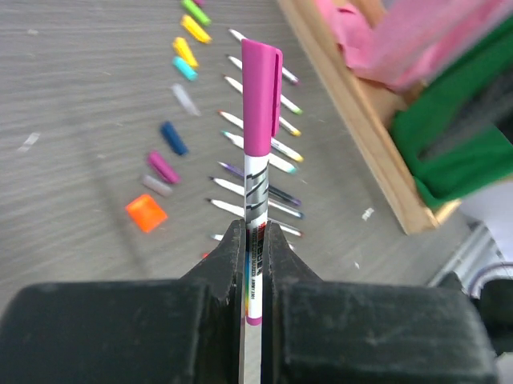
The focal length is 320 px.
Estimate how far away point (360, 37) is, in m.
0.59
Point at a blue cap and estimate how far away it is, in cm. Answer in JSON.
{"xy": [171, 136], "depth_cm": 35.3}
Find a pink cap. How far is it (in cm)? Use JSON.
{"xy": [262, 60], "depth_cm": 10.5}
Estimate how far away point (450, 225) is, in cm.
62.4
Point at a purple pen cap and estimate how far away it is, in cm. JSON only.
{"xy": [157, 163], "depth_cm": 33.4}
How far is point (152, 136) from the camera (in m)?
0.35
